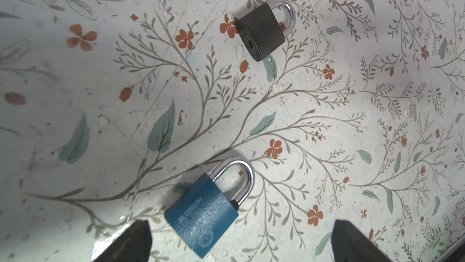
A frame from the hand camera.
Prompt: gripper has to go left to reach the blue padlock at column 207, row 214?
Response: Yes

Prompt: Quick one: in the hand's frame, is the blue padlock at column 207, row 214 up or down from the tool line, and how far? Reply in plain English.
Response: The up/down move of the end effector in its own frame that lines it up with the blue padlock at column 207, row 214 is 34 millimetres down.

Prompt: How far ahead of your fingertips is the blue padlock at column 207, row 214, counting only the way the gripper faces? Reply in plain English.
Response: The gripper's remaining advance to be level with the blue padlock at column 207, row 214 is 37 millimetres.

